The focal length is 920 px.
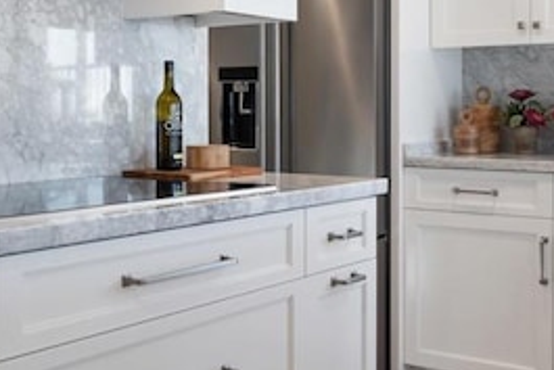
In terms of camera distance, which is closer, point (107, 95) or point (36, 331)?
point (36, 331)

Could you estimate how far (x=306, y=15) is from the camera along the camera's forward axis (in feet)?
12.3

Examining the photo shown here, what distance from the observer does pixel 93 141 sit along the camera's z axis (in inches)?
97.4

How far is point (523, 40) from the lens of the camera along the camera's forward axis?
3753 millimetres

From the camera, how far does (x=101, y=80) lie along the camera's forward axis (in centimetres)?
249

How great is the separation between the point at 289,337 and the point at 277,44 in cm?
182

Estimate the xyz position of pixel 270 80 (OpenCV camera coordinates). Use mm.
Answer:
(-27, -437, 3824)

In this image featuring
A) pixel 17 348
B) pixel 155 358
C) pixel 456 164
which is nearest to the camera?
pixel 17 348

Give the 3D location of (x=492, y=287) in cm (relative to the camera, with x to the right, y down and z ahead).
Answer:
(82, 38, 364)

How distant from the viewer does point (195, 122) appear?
2773 millimetres

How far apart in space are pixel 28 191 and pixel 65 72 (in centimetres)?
44

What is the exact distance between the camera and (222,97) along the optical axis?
385cm

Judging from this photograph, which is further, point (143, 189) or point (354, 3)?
point (354, 3)

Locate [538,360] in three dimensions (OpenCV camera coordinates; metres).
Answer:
(0.96, 0.64, 3.57)

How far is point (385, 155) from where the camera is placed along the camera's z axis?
3735 millimetres

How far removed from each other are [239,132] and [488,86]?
118 cm

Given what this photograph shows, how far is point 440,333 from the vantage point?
3782 mm

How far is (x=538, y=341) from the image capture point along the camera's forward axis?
3.56 metres

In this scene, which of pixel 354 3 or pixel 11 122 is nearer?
pixel 11 122

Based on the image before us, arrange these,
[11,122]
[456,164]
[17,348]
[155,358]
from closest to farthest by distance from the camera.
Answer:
[17,348]
[155,358]
[11,122]
[456,164]

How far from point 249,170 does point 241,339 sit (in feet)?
2.30

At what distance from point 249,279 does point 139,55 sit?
0.85 meters

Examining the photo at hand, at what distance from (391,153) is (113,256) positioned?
2.18m
